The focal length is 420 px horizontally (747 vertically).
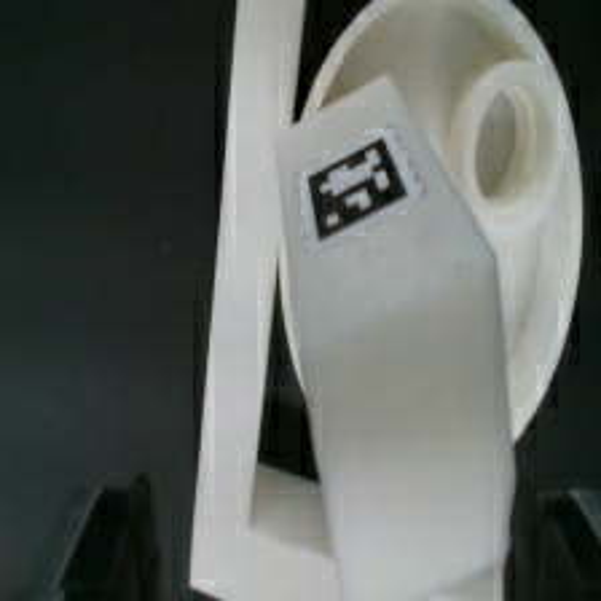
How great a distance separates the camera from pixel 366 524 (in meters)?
0.084

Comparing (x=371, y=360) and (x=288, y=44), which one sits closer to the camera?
(x=371, y=360)

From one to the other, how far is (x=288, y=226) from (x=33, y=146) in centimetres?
12.4

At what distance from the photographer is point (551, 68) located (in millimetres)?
136

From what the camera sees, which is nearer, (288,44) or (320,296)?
(320,296)

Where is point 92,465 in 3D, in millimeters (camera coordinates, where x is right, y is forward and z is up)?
(-93, 187, -42)

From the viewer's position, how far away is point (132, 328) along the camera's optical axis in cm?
17.8

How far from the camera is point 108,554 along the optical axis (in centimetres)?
7.0

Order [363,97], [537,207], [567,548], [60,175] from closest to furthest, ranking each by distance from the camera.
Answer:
[567,548] → [363,97] → [537,207] → [60,175]

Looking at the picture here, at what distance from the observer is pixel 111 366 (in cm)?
18.0

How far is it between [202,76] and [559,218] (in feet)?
0.438

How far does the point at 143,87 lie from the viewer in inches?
6.43

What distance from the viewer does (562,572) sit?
71mm

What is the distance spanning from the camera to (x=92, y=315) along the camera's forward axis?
0.177 metres

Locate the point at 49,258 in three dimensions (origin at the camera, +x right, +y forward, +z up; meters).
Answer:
(-0.104, 0.173, 0.008)

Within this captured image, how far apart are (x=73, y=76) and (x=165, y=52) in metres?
0.036

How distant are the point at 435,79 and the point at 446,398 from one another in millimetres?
102

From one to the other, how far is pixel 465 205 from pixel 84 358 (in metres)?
0.160

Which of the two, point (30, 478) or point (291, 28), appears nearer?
point (291, 28)

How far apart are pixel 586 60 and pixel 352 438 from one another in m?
0.143

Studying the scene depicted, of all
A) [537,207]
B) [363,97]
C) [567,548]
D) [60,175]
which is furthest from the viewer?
[60,175]

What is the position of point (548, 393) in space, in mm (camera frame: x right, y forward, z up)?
(104, 181, -23)

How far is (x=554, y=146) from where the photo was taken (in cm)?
14.1
